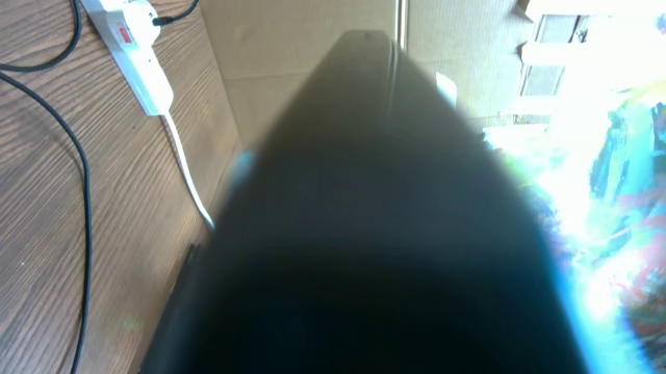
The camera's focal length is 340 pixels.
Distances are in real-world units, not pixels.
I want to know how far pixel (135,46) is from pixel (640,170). 135.6 cm.
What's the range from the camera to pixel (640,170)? 103.9 cm.
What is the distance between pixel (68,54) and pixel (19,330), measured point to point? 27.7 cm.
